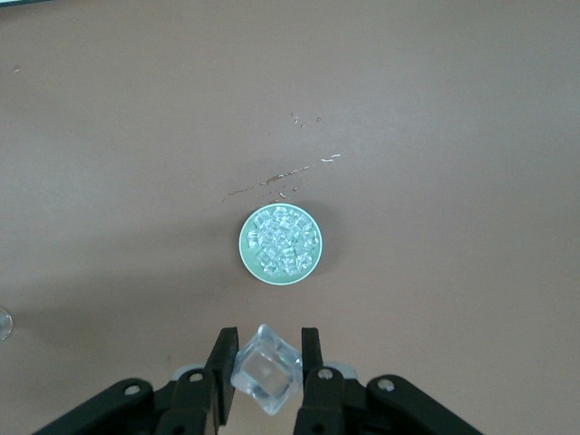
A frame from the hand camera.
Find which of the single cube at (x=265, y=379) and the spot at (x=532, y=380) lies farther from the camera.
the spot at (x=532, y=380)

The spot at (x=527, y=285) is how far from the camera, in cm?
61.9cm

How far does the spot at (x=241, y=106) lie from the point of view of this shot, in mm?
586mm

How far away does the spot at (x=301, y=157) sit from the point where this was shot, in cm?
59.6cm

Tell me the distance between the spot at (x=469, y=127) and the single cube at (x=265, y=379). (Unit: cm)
58.0cm

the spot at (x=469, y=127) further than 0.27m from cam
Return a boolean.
true

